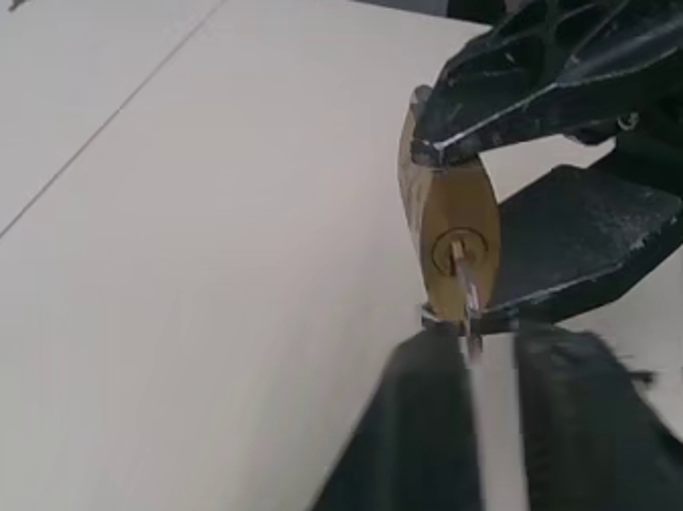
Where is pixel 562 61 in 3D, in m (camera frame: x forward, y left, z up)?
(0.116, -0.033, 0.029)

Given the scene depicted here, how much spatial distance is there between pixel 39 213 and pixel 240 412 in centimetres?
14.6

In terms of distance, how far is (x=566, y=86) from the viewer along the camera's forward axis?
11.4cm

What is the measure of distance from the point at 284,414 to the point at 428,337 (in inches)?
8.10

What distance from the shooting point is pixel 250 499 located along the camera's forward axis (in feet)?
0.853

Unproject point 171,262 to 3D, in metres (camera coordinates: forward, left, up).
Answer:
(0.346, 0.071, -0.003)

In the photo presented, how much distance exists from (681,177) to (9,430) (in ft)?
0.750

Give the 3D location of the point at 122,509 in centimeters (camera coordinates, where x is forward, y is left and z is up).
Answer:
(25.5, 6.8, -8.0)

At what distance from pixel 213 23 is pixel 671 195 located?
1.434ft

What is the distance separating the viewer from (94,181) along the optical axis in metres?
0.388

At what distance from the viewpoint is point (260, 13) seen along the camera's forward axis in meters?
0.555

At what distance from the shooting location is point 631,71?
4.70 inches

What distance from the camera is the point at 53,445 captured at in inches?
10.71

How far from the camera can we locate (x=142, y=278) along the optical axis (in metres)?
0.337

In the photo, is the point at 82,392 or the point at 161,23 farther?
the point at 161,23

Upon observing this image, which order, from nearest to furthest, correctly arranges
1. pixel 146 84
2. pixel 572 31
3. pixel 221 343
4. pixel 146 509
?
pixel 572 31 → pixel 146 509 → pixel 221 343 → pixel 146 84

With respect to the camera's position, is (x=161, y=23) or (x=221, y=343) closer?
(x=221, y=343)

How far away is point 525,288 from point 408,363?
51 millimetres

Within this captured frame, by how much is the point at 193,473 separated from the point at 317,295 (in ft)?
0.317

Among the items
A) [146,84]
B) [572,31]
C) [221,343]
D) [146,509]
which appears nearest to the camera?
[572,31]

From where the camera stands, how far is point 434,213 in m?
0.118

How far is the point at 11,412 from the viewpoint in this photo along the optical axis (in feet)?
0.924
